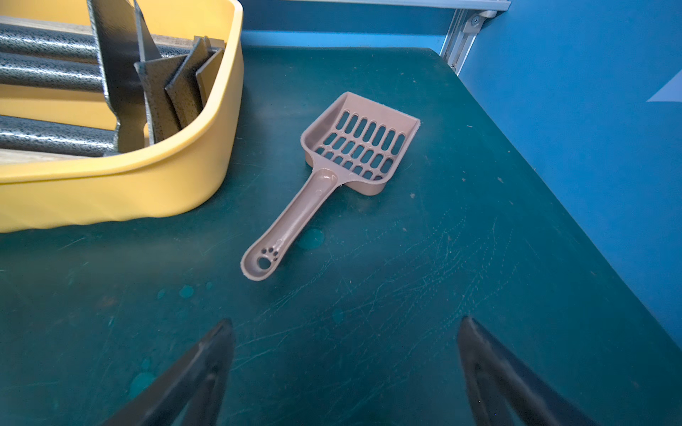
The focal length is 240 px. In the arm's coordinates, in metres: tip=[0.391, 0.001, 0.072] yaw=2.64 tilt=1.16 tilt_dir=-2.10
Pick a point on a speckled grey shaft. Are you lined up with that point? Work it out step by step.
Speckled grey shaft: at (67, 134)
Where the gripper would land, going straight down: (332, 367)
Gap right in the picture ≈ -0.195 m
Gap up in the picture ≈ 0.121 m
Picture right, in the arm's axes = (cos(yaw), sin(yaw)) = (cos(2.64), sin(2.64)) = (-0.877, 0.481)
Picture up, in the arm's axes = (-sin(yaw), cos(yaw)) = (-0.481, -0.877)
Move = gap right · picture right + gap up · picture up = -0.195 · (-0.877, 0.481) + 0.121 · (-0.481, -0.877) = (0.113, -0.200) m
New position = tip + move = (0.391, 0.001) + (0.113, -0.200) = (0.504, -0.199) m
Length of the move = √(0.113² + (-0.200)²) = 0.230 m
Lined up (within 0.02 m)? 0.230 ≥ 0.02, so no
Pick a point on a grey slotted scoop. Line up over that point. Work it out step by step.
Grey slotted scoop: at (356, 141)
Where the gripper would land, going straight down: (332, 367)
Gap right in the picture ≈ 0.018 m
Gap up in the picture ≈ 0.182 m
Picture right, in the arm's axes = (cos(yaw), sin(yaw)) = (cos(2.64), sin(2.64)) = (-0.877, 0.481)
Picture up, in the arm's axes = (-sin(yaw), cos(yaw)) = (-0.481, -0.877)
Move = gap right · picture right + gap up · picture up = 0.018 · (-0.877, 0.481) + 0.182 · (-0.481, -0.877) = (-0.103, -0.151) m
New position = tip + move = (0.391, 0.001) + (-0.103, -0.151) = (0.288, -0.150) m
Length of the move = √((-0.103)² + (-0.151)²) = 0.183 m
Lined up to begin with (within 0.02 m)? 0.183 ≥ 0.02, so no
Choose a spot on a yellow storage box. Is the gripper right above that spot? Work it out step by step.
Yellow storage box: at (157, 181)
Where the gripper would land, going straight down: (332, 367)
Gap right in the picture ≈ -0.109 m
Gap up in the picture ≈ 0.078 m
Picture right, in the arm's axes = (cos(yaw), sin(yaw)) = (cos(2.64), sin(2.64)) = (-0.877, 0.481)
Picture up, in the arm's axes = (-sin(yaw), cos(yaw)) = (-0.481, -0.877)
Move = gap right · picture right + gap up · picture up = -0.109 · (-0.877, 0.481) + 0.078 · (-0.481, -0.877) = (0.058, -0.121) m
New position = tip + move = (0.391, 0.001) + (0.058, -0.121) = (0.449, -0.120) m
Length of the move = √(0.058² + (-0.121)²) = 0.134 m
Lined up (within 0.02 m)? 0.134 ≥ 0.02, so no
